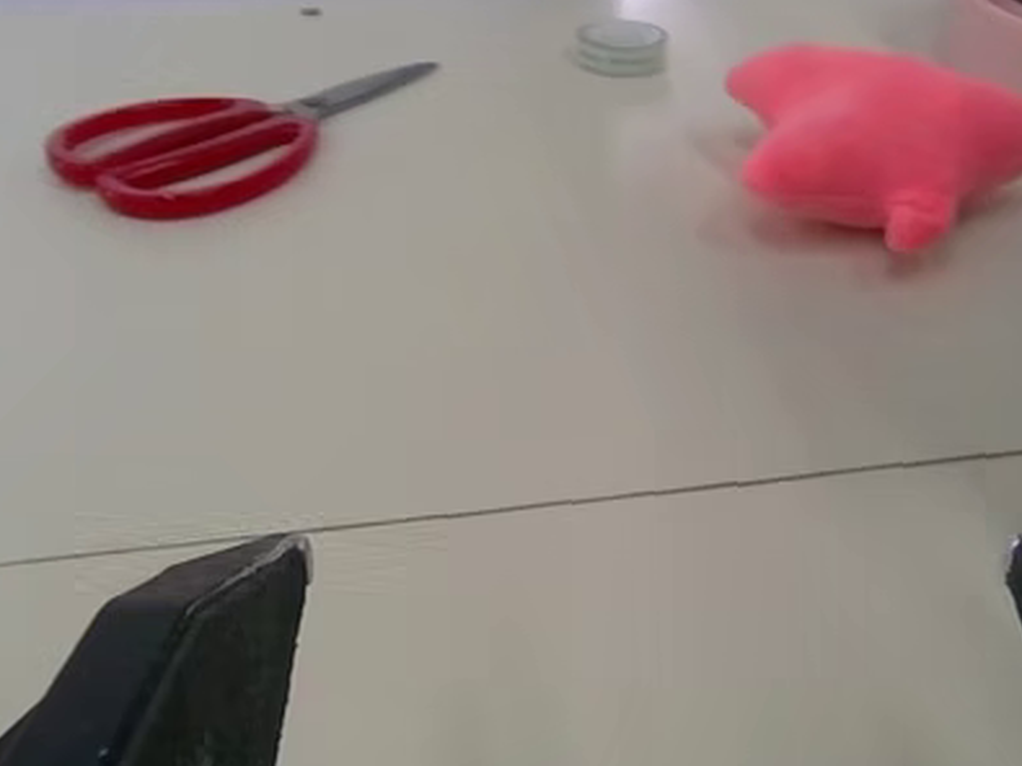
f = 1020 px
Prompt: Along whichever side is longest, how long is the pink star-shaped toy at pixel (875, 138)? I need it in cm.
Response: 10.1

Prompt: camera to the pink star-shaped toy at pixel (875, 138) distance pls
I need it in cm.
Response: 31.9

